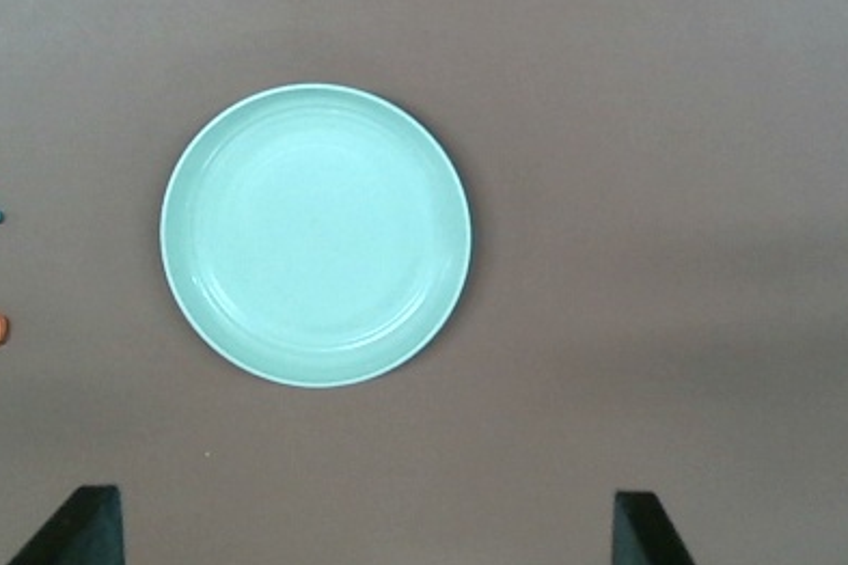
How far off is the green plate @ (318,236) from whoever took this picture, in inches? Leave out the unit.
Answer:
21.9
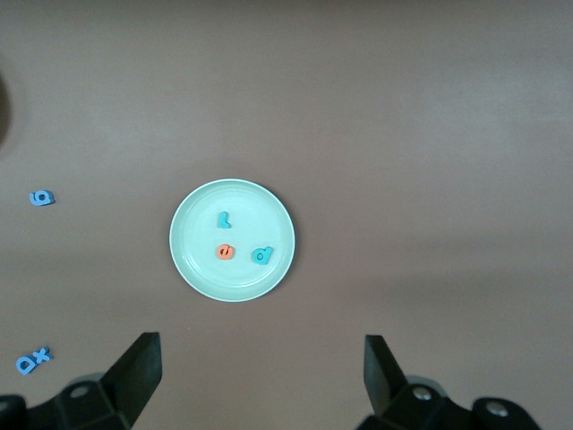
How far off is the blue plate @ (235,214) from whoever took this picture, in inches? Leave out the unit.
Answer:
22.2
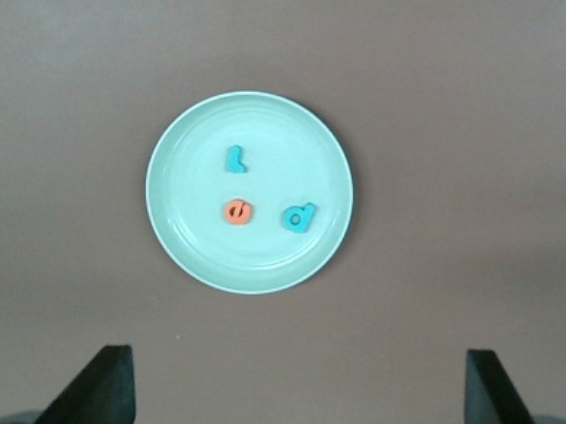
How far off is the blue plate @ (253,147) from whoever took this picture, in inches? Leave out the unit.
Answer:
21.9
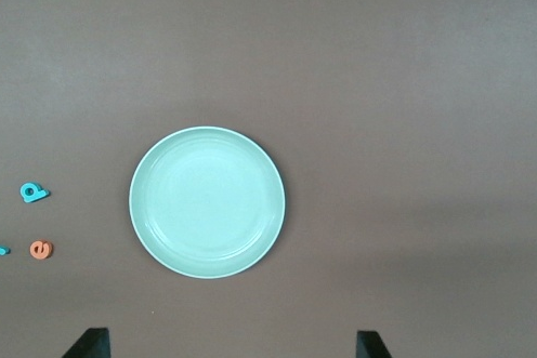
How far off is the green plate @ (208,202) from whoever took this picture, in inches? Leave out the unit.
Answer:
21.9
